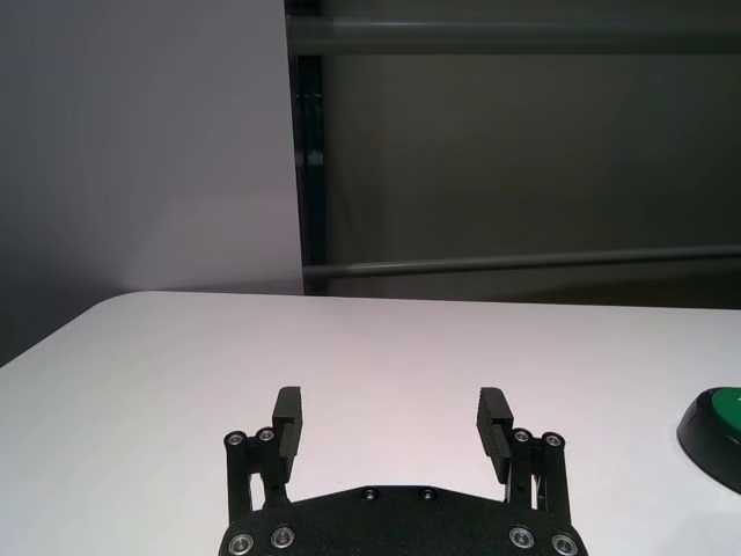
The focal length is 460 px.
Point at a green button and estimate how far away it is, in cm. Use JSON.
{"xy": [717, 423], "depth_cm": 29.0}
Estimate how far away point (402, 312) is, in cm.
52.0
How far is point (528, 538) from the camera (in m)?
0.097
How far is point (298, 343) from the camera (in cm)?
45.6
